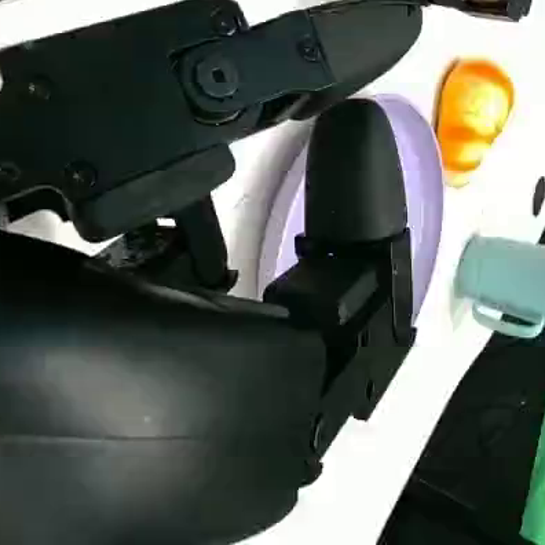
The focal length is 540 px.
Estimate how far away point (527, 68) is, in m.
0.60
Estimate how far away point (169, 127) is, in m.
0.07
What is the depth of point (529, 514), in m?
0.78
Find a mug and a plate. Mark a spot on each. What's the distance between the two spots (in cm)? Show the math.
Mug: pixel (518, 285), depth ≈ 51.1 cm
Plate: pixel (427, 207), depth ≈ 40.6 cm
Gap in the image plane ≈ 12.7 cm
Depth gap = 51.1 − 40.6 = 10.5 cm
Distance = √(gap in the image plane² + depth gap²) = √(12.7² + 10.5²) = 16.5 cm
